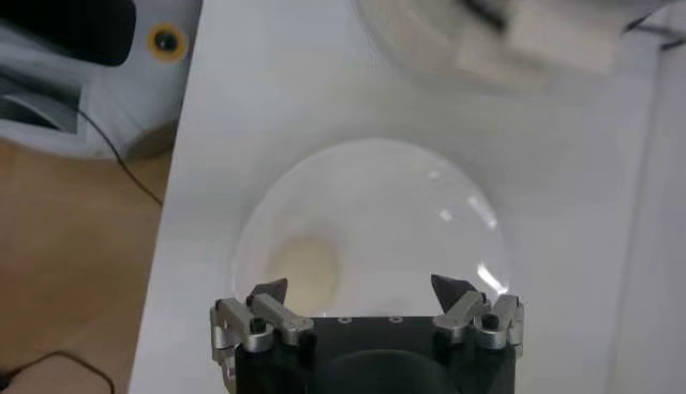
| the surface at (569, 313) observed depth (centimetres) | 45.7 |
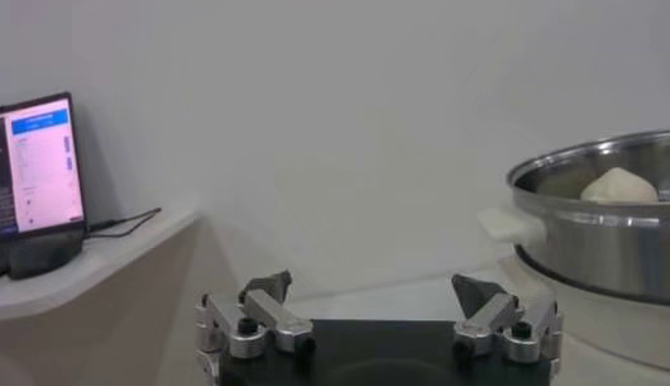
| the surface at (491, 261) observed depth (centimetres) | 71.2 |
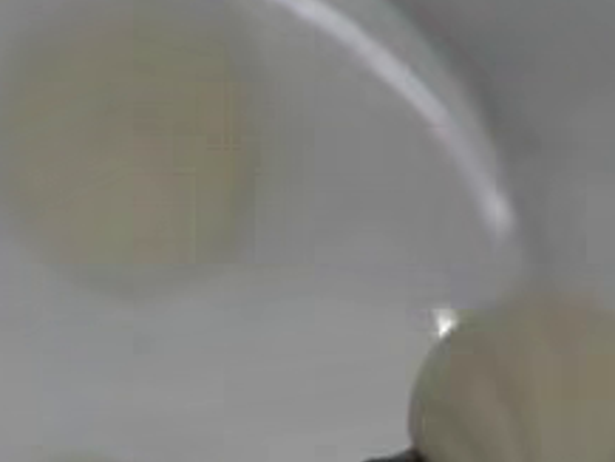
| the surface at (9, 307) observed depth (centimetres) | 33.2 |
